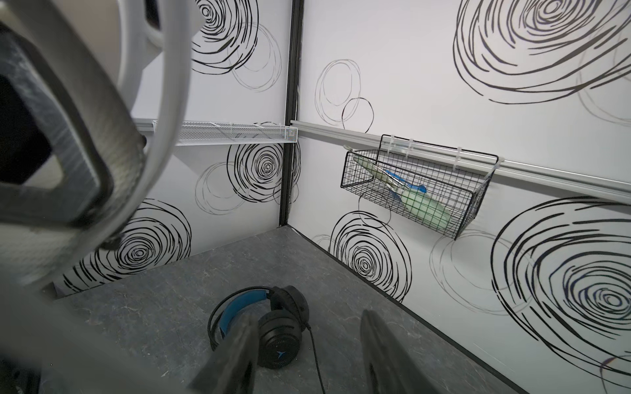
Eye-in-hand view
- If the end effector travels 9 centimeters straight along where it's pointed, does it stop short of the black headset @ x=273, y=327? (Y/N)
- Y.
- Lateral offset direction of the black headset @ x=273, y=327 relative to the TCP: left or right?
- Left.
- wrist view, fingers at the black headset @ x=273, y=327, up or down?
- Down.
